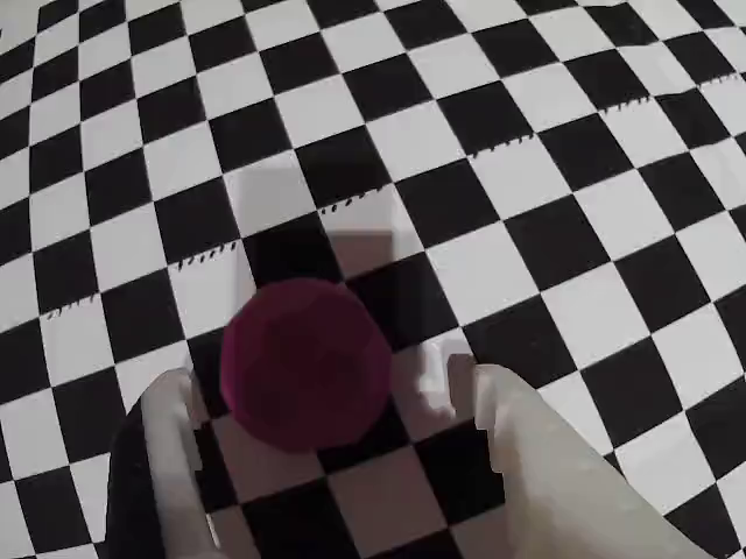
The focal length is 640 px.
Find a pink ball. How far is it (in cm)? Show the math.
Pixel: (307, 355)
Edge pixels: (305, 278), (305, 451)
Apparent size = 451 − 278 = 173 px
Actual size ≈ 3.2 cm
Depth = focal length × actual size ÷ apparent size = 640 × 3.2 ÷ 173 = 11.8 cm
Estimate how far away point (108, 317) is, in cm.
14.2
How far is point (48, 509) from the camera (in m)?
0.120
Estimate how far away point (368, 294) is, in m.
0.146
